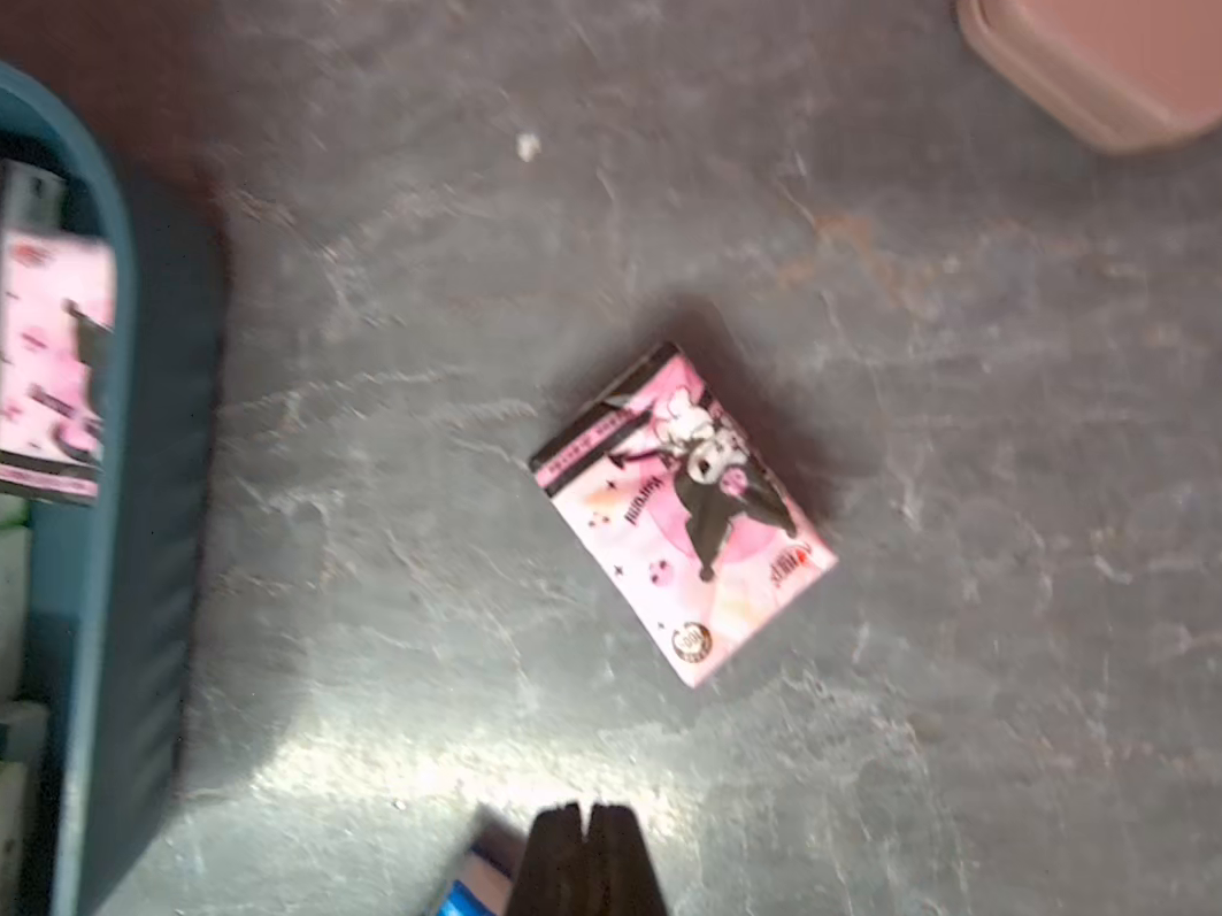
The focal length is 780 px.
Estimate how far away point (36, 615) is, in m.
0.255
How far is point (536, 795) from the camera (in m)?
0.251
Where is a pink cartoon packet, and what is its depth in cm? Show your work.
Pixel: (658, 483)
Endpoints: (595, 400), (763, 625)
Apparent span = sqrt((763 - 595)^2 + (625 - 400)^2) = 281 px
True span ≈ 7.3 cm
Distance = focal length * true span / apparent span = 780 * 7.3 / 281 = 20.3 cm
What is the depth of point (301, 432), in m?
0.248
